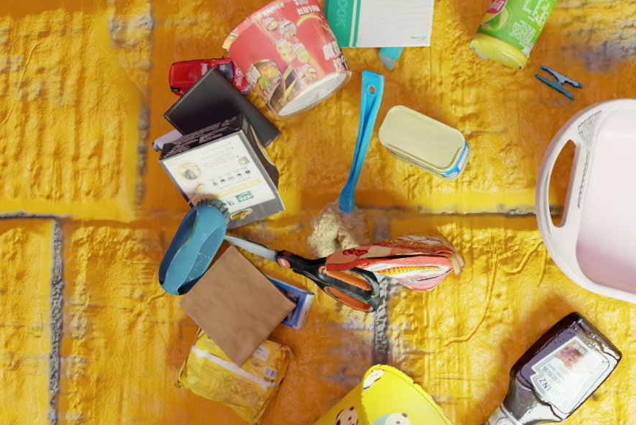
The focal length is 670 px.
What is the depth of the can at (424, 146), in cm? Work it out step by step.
Edge pixels: (381, 123), (467, 162)
True size across the view ≈ 11.0 cm
Size in the image = √((467 - 381)² + (162 - 123)²) = 94 px
Depth = focal length × true size / size in the image = 670 × 11.0 / 94 = 78.4 cm
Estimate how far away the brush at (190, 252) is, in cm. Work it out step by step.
Edge pixels: (218, 199), (169, 293)
True size across the view ≈ 13.1 cm
Size in the image = √((218 - 169)² + (293 - 199)²) = 106 px
Depth = focal length × true size / size in the image = 670 × 13.1 / 106 = 82.8 cm
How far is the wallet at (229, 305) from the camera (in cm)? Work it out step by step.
Edge pixels: (203, 274), (268, 336)
True size across the view ≈ 11.0 cm
Size in the image = √((268 - 203)² + (336 - 274)²) = 90 px
Depth = focal length × true size / size in the image = 670 × 11.0 / 90 = 81.9 cm
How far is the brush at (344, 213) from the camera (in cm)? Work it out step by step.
Edge pixels: (373, 71), (334, 252)
True size across the view ≈ 21.6 cm
Size in the image = √((373 - 334)² + (252 - 71)²) = 185 px
Depth = focal length × true size / size in the image = 670 × 21.6 / 185 = 78.2 cm
